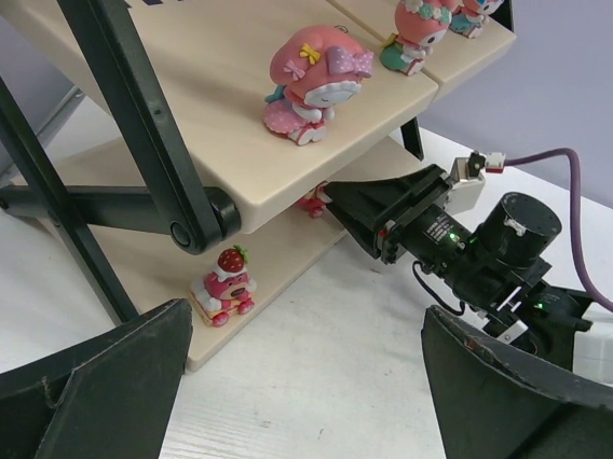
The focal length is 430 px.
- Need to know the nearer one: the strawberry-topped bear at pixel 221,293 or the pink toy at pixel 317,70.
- Looks like the pink toy.
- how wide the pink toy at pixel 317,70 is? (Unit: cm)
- Around 3.3 centimeters across.
